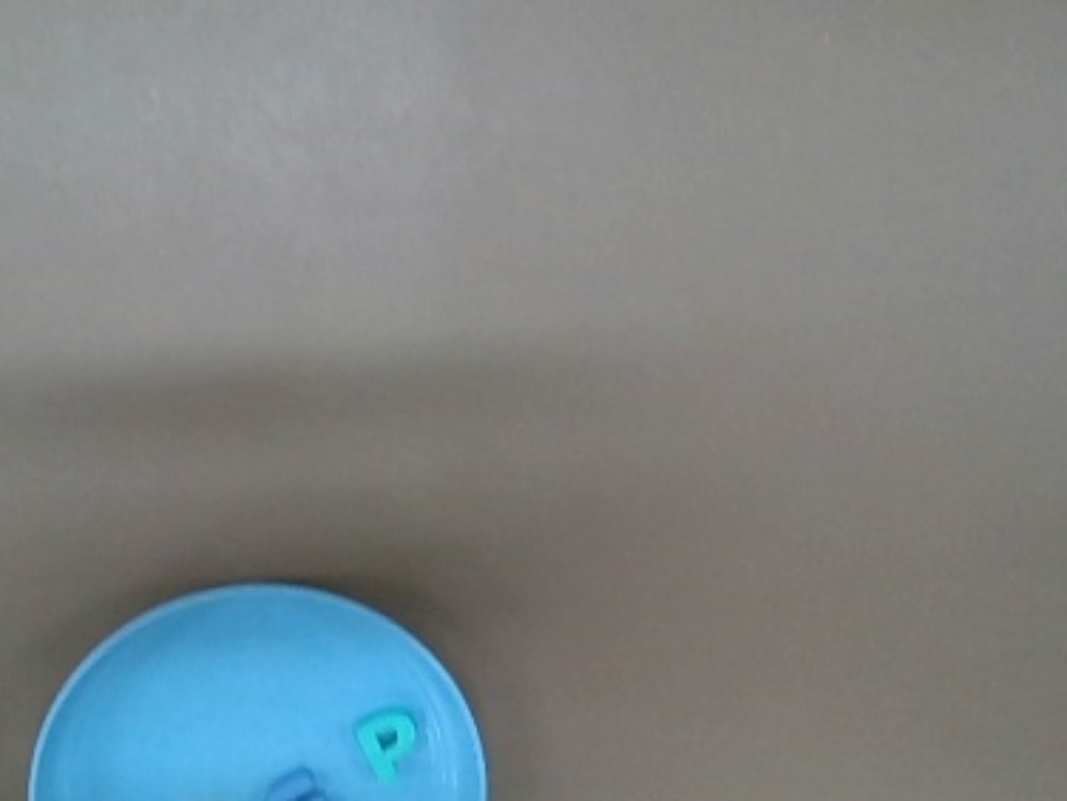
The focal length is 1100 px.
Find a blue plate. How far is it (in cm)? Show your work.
Location: (256, 791)
Endpoints: (29, 795), (483, 795)
Apparent size = 483 - 29 = 454 px
Actual size ~ 19.7 cm
Depth = focal length * actual size / apparent size = 1100 * 19.7 / 454 = 47.7 cm
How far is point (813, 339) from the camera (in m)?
0.489
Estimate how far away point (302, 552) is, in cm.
48.5
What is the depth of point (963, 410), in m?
0.502
